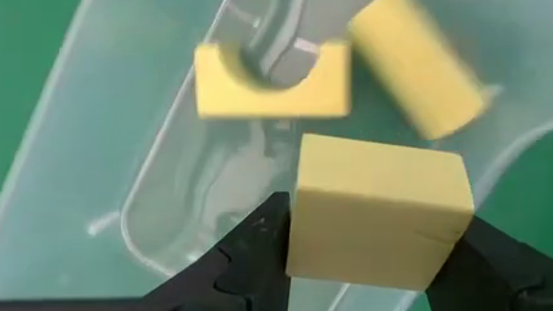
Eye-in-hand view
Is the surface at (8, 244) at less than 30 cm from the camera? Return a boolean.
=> True
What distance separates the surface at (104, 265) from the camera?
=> Roughly 23.0 cm.
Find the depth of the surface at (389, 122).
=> 19.0 cm.
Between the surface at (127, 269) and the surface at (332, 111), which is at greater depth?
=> The surface at (127, 269) sits farther back.
